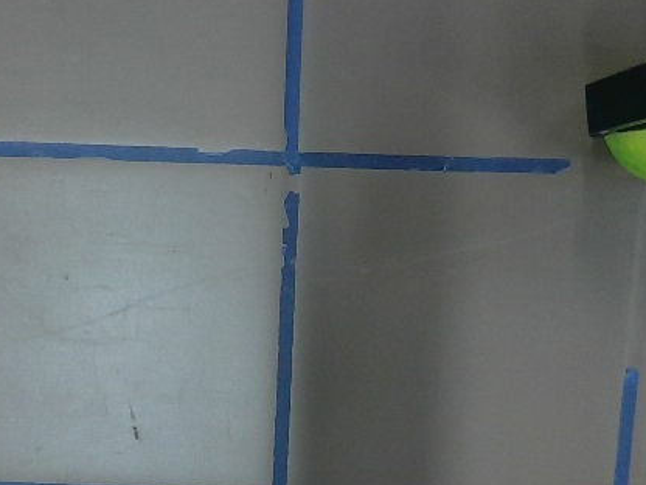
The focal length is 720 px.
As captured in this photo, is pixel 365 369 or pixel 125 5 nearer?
pixel 125 5

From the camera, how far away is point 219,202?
481 mm

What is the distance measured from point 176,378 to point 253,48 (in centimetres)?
22.9

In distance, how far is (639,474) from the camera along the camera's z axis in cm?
52.5

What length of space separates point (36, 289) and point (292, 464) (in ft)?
0.707

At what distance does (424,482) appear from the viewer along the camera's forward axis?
0.513 metres

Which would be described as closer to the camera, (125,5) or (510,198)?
(125,5)

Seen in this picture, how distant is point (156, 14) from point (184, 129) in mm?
76

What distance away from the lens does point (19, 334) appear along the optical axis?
1.574 feet

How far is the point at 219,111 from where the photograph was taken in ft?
1.558

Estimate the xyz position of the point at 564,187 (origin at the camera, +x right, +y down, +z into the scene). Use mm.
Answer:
(160, -37, 498)

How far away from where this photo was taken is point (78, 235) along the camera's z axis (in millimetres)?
476

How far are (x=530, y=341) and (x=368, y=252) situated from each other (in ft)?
0.418

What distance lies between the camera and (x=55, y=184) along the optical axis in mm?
471

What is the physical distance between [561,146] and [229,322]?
0.251 meters

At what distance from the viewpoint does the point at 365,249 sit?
0.492 meters

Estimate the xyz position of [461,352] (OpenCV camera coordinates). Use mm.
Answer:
(95, 76, 505)

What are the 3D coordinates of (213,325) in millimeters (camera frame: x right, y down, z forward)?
(-75, 57, 490)

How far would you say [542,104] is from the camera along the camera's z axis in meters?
0.490

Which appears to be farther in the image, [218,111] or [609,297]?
[609,297]

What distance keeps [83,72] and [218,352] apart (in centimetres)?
20.8
